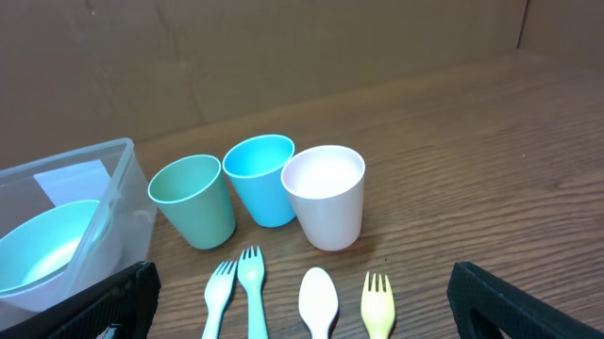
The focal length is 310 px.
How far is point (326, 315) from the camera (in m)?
0.239
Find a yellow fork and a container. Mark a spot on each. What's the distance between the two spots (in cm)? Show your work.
Yellow fork: pixel (378, 312), depth: about 23.4 cm
Container: pixel (91, 173), depth: about 37.9 cm
Offset in the image plane: about 33.7 cm
Depth offset = 37.9 - 23.4 = 14.5 cm
Total distance = sqrt(offset in the image plane^2 + depth offset^2) = sqrt(33.7^2 + 14.5^2) = 36.7 cm
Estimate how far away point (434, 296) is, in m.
0.247
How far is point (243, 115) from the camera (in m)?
0.617
